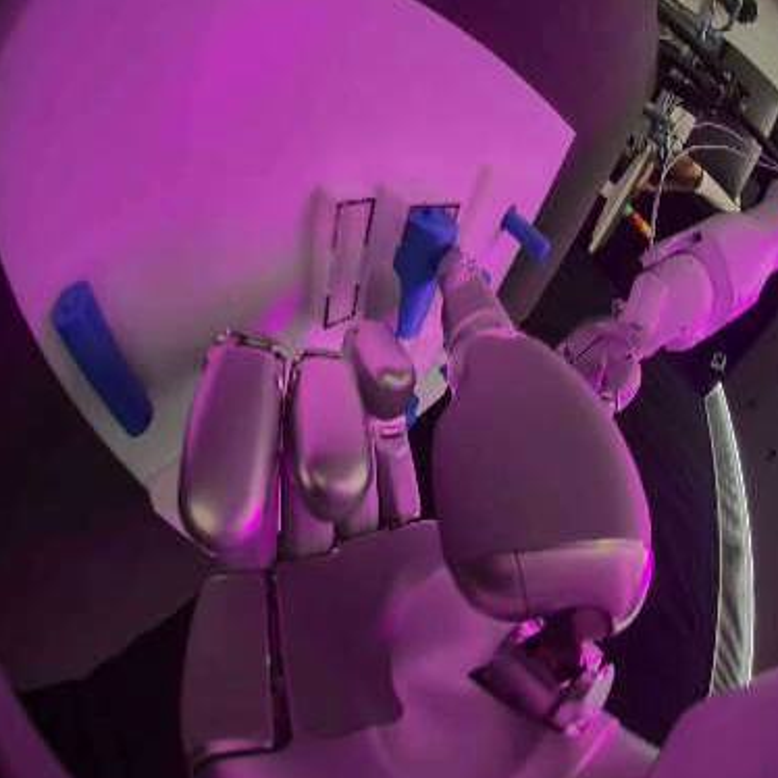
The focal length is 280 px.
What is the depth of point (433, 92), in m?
0.10
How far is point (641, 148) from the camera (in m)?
0.97
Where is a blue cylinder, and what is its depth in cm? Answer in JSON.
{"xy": [535, 244], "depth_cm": 20.3}
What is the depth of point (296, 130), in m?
0.08
